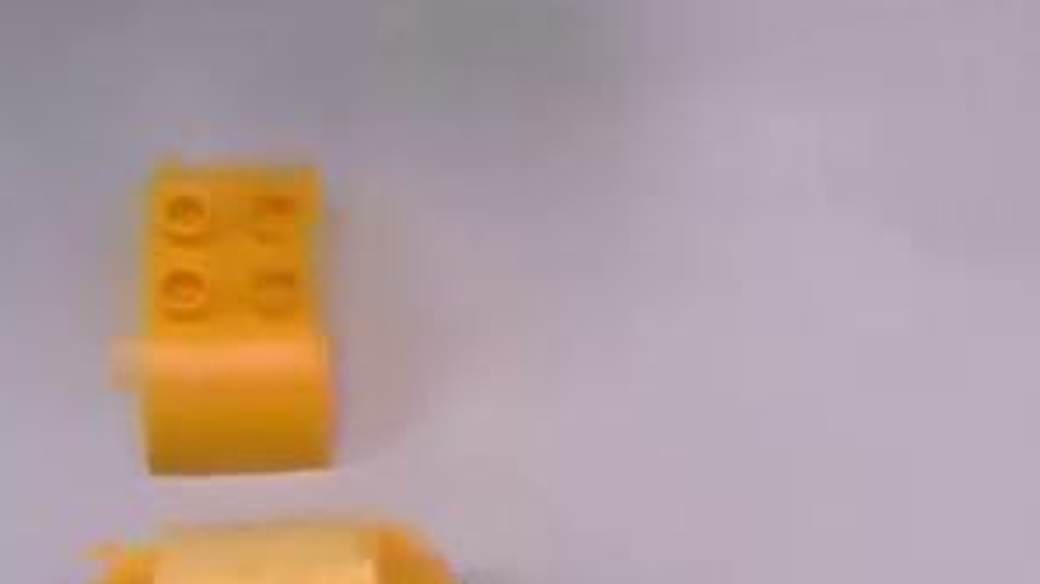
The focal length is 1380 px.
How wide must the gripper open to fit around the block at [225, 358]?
1.2 inches.
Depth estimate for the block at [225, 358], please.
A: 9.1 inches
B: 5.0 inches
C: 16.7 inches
A
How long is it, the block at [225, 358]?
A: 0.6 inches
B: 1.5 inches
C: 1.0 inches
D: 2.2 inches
D
